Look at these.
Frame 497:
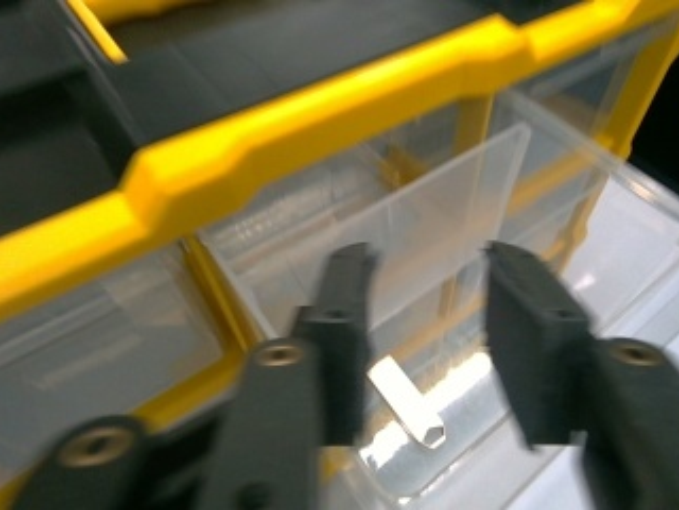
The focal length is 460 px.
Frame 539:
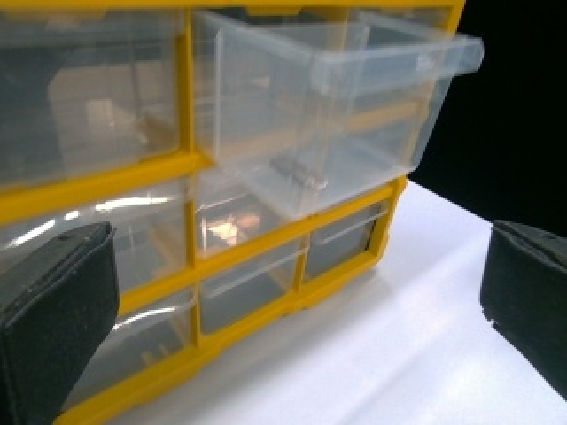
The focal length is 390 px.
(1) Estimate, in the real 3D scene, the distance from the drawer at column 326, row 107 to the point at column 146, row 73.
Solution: ~10.2 centimeters
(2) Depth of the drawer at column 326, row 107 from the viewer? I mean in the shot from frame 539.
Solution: ~15.5 centimeters
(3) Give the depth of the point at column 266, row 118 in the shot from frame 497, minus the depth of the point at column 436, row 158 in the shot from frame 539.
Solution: -129.7 centimeters
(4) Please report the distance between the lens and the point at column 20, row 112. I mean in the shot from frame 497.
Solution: ~14.8 centimeters
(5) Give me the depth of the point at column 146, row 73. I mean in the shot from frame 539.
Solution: ~19.5 centimeters
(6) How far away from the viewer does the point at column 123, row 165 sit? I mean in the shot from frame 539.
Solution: ~21.2 centimeters
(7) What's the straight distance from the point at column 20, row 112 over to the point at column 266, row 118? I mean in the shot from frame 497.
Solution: ~8.0 centimeters
